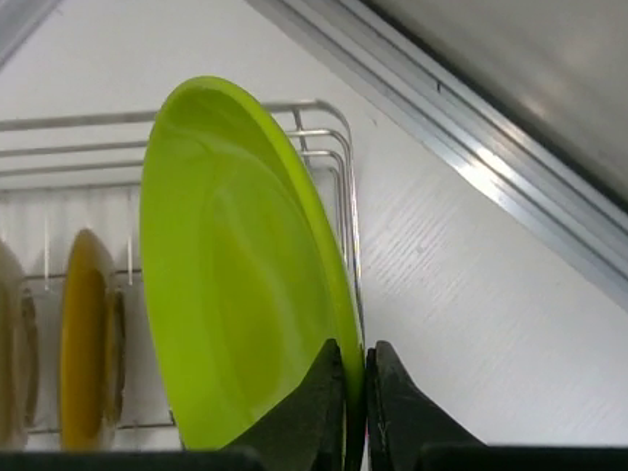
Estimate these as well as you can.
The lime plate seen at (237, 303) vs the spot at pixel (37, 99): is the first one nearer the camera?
Yes
